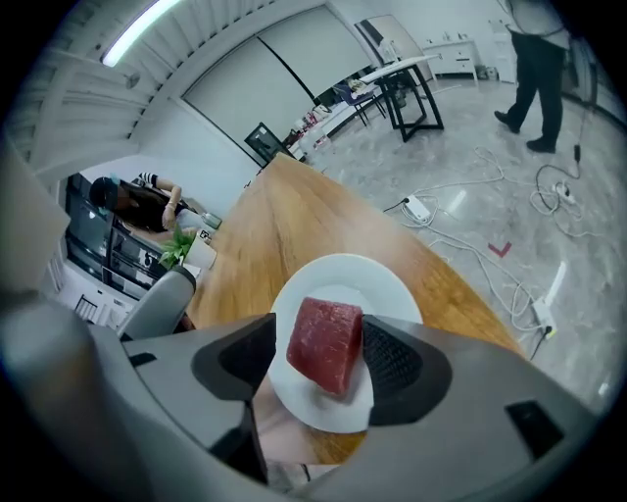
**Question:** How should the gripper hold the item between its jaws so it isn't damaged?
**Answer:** Close the jaws gently, with just enough force to keep it from slipping, so it isn't squashed.

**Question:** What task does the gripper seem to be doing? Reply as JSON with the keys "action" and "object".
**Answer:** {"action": "grasping", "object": "red block that looks like raw meat"}

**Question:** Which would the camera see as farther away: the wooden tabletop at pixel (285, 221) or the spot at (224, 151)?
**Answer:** The spot at (224, 151).

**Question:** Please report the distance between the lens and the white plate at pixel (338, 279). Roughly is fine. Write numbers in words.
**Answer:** Fourteen centimetres.

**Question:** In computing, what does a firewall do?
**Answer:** A firewall monitors network traffic and blocks or allows it according to security rules.

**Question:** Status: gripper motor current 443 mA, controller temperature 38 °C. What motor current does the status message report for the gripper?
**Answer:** The gripper motor current is reported as 443 mA.

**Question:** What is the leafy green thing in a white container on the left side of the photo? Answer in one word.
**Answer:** Plant

